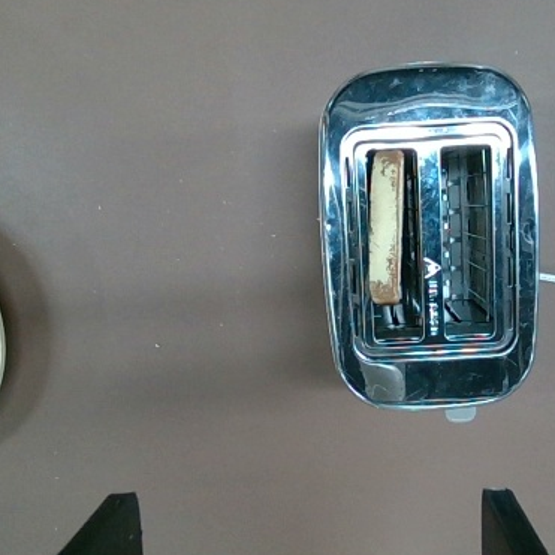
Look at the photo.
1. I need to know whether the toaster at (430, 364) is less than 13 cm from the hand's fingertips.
Nope
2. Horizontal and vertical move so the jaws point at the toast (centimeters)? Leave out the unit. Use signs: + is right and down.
(3.7, -7.4)
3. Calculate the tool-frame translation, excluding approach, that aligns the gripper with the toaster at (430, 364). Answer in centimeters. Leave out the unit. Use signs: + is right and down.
(7.1, 2.3)
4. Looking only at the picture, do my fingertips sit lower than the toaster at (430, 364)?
Yep
